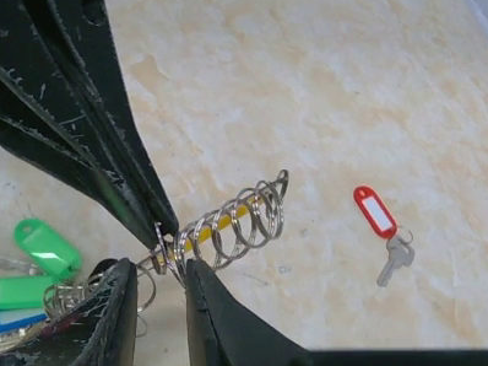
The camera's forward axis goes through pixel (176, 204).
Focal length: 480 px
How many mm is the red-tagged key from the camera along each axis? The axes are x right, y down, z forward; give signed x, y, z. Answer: (161, 1, 398)
